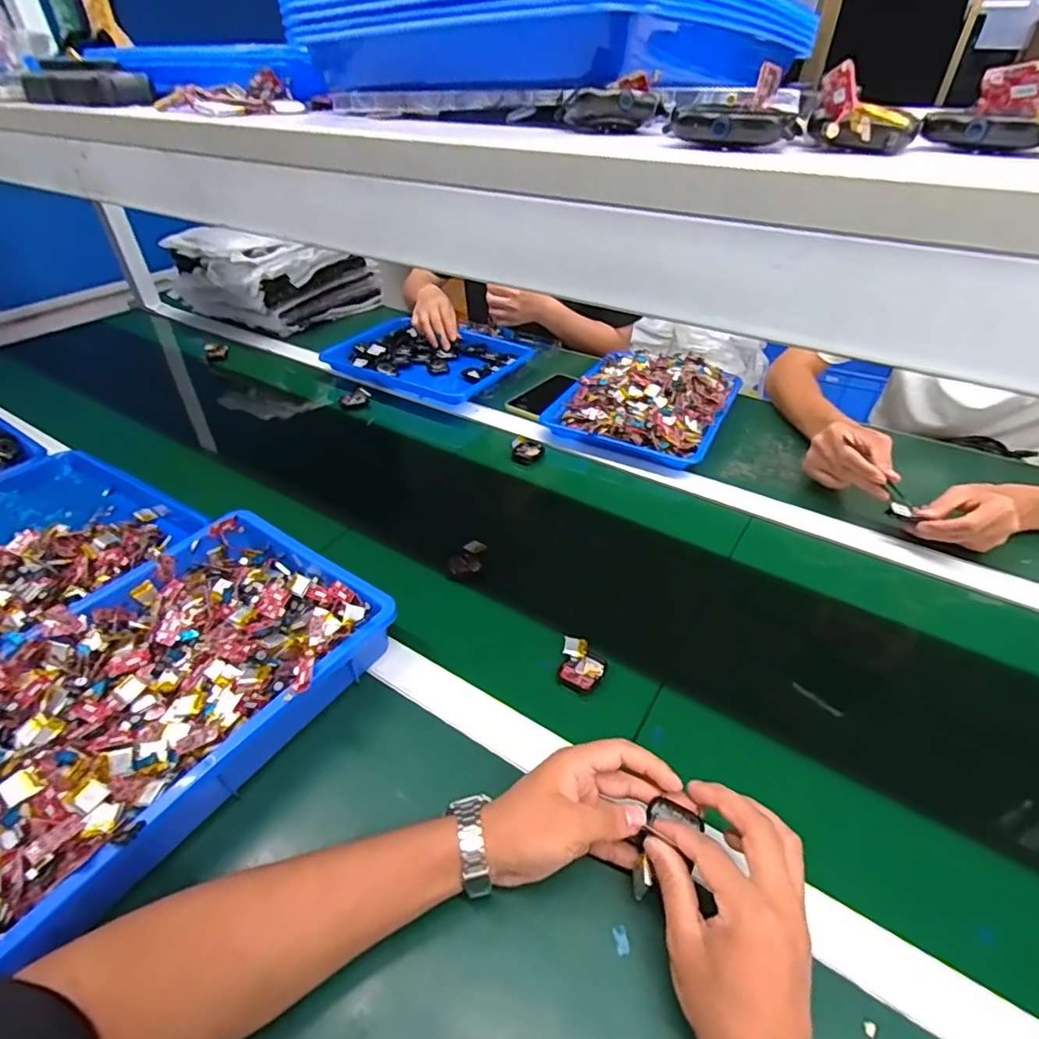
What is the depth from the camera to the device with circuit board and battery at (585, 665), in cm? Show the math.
Opposite edges: (586, 640), (576, 691)
Physical span parallel to the image plane ≈ 4.9 cm
Span in the image = sqrt((586 - 576)^2 + (691 - 640)^2) = 52 px
Focal length ≈ 550 px
Distance from the camera = focal length * physical span / span in the image = 550 * 4.9 / 52 = 51.8 cm
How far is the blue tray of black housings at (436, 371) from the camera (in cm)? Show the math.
Opposite edges: (320, 358), (533, 350)
Physical span parallel to the image plane ≈ 40.1 cm
Span in the image = sqrt((533 - 320)^2 + (358 - 350)^2) = 213 px
Distance from the camera = focal length * physical span / span in the image = 550 * 40.1 / 213 = 103.5 cm
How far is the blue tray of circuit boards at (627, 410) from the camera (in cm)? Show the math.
Opposite edges: (564, 391), (716, 435)
Physical span parallel to the image plane ≈ 25.4 cm
Span in the image = sqrt((716 - 564)^2 + (435 - 391)^2) = 158 px
Distance from the camera = focal length * physical span / span in the image = 550 * 25.4 / 158 = 88.4 cm
